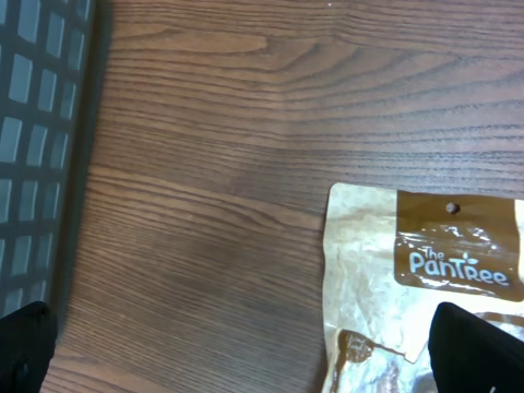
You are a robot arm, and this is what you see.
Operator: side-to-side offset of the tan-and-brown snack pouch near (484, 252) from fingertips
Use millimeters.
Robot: Right 150 millimeters
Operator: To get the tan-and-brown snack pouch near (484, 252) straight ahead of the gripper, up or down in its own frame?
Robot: Down
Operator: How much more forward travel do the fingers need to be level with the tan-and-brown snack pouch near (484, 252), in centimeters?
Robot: 10.6 centimeters
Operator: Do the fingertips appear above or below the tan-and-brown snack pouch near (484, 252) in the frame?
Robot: Below
